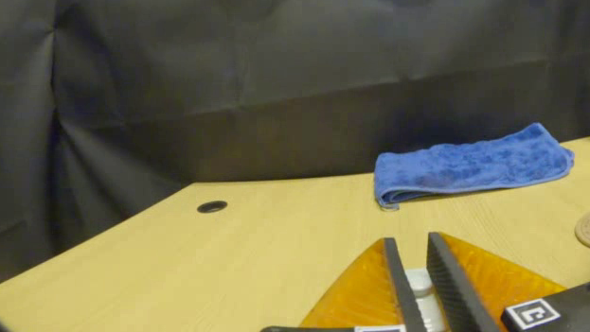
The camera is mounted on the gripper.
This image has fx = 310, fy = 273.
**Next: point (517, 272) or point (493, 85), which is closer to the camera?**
Looking at point (517, 272) and point (493, 85), what sits nearer the lens is point (517, 272).

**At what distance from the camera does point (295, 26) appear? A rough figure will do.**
The depth of point (295, 26) is 20 inches.

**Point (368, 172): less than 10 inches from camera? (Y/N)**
N

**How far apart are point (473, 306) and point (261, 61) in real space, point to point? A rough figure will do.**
From point (473, 306) to point (261, 61) it is 23 inches.

